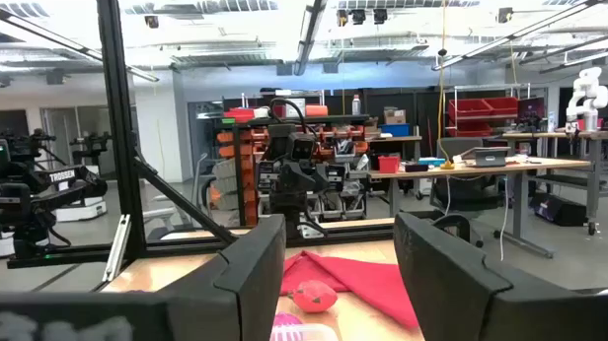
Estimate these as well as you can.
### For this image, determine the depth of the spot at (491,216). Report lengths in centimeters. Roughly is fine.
about 366 cm

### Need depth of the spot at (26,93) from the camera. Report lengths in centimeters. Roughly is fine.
about 492 cm

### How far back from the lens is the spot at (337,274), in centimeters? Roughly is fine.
about 58 cm

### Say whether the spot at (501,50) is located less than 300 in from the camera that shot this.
yes

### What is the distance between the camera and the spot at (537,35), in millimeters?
about 4684 mm

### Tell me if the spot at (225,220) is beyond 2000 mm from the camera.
yes

